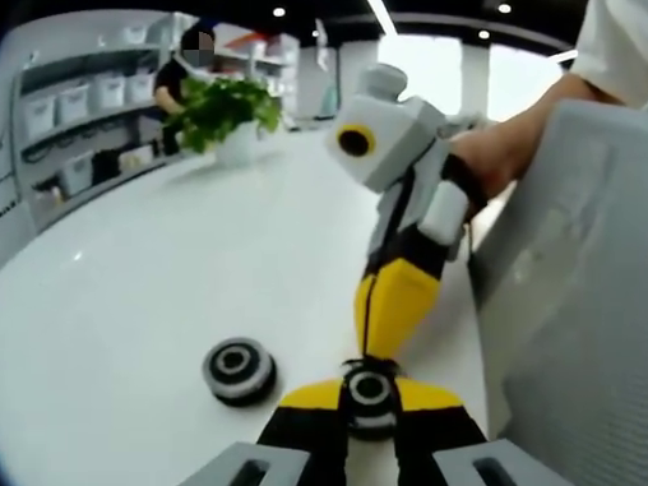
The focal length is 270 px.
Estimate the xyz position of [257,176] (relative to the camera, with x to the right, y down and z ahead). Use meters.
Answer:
(-0.160, -0.155, 0.614)

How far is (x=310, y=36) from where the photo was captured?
4018 millimetres

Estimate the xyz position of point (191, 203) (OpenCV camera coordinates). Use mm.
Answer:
(-257, -77, 478)

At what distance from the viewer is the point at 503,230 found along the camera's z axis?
0.698 feet

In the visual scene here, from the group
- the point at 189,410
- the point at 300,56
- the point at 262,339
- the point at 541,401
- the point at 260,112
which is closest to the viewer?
the point at 541,401

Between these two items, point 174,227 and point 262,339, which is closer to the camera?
point 262,339

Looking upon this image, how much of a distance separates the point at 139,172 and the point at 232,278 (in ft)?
8.206

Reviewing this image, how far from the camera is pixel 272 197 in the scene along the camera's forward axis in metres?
0.456

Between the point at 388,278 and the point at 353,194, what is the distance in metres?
0.323

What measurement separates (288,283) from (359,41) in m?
5.497

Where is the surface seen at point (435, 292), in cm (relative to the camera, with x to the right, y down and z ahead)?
(5.4, 2.4, 12.3)

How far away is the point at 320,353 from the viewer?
16.2 centimetres

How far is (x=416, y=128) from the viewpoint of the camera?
0.499 ft

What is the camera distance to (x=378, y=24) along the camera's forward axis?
374.3 cm

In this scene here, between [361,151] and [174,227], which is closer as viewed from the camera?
[361,151]

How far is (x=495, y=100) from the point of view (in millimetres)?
3648

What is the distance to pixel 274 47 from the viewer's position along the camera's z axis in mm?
3341

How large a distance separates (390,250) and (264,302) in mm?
118

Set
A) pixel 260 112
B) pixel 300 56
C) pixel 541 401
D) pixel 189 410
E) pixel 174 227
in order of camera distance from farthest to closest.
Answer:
pixel 300 56
pixel 260 112
pixel 174 227
pixel 189 410
pixel 541 401

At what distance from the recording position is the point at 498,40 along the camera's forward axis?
3110mm

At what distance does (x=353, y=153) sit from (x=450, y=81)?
16.803 feet

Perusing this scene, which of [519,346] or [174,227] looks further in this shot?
[174,227]

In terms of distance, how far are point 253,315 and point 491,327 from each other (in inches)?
7.20
